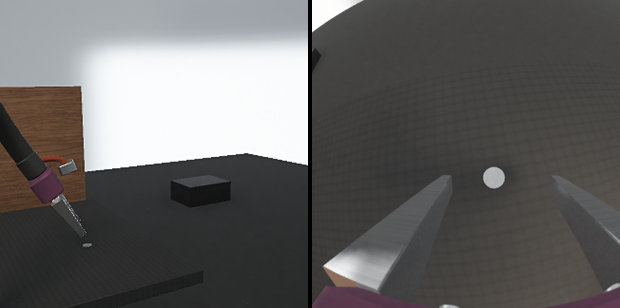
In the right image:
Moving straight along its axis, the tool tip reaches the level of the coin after five centimetres.
